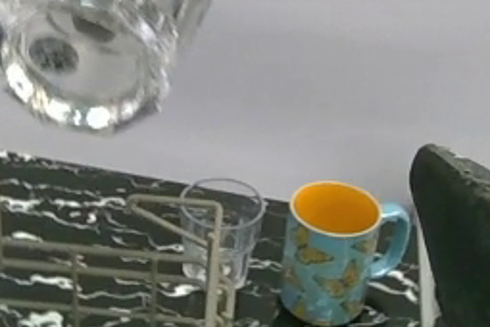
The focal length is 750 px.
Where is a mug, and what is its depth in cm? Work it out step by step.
Pixel: (337, 218)
Endpoints: (331, 326), (356, 187)
Size in the image = √((356 − 331)² + (326 − 187)²) = 141 px
True size ≈ 13.3 cm
Distance from the camera = focal length × true size ÷ size in the image = 750 × 13.3 ÷ 141 = 70.7 cm
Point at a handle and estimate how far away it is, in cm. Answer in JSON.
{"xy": [389, 216], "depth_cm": 72.0}
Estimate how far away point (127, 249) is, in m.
0.80
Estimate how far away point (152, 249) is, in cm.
80.7
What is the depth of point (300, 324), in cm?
72.3
